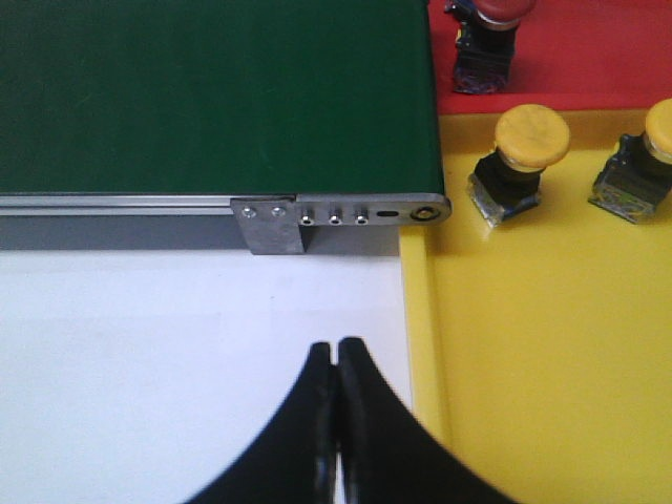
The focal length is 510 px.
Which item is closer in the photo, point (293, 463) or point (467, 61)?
point (293, 463)

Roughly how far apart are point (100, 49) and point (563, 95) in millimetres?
294

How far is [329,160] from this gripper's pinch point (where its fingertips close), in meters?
0.179

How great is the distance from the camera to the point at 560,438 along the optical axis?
27.8 cm

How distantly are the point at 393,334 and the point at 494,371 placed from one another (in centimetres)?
6.0

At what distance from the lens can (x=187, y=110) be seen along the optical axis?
296 mm

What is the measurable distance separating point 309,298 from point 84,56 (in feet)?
0.659

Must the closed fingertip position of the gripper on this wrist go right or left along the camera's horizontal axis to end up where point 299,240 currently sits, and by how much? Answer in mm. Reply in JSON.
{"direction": "left", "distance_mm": 25}

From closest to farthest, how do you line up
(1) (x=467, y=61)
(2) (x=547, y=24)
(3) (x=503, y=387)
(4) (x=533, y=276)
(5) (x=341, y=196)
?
(5) (x=341, y=196), (3) (x=503, y=387), (4) (x=533, y=276), (1) (x=467, y=61), (2) (x=547, y=24)

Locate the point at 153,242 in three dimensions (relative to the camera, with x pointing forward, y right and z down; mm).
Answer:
(345, -125, 1)

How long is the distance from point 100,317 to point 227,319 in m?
0.080

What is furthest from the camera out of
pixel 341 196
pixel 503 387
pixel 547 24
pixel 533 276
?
pixel 547 24

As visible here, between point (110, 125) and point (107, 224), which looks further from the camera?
point (107, 224)

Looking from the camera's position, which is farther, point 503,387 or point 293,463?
point 503,387

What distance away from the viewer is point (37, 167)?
0.283 metres

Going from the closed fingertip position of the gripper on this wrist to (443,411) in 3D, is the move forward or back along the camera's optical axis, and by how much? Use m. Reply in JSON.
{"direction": "forward", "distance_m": 0.150}

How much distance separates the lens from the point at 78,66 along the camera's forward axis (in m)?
0.311

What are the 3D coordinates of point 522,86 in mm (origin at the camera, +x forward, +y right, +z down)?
(380, 134, -113)

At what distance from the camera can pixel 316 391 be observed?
0.294ft

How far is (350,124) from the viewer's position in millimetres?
289

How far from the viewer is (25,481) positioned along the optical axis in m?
0.280

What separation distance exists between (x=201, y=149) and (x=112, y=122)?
0.056 meters

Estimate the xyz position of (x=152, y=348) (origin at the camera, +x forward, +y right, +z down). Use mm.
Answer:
(312, -113, 65)

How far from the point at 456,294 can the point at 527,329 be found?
45mm

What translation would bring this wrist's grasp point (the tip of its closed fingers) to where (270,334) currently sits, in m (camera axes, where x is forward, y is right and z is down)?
(0.195, -0.043, 0.025)

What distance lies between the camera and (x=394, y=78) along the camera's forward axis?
0.990 ft

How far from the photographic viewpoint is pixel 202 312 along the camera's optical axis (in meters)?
0.321
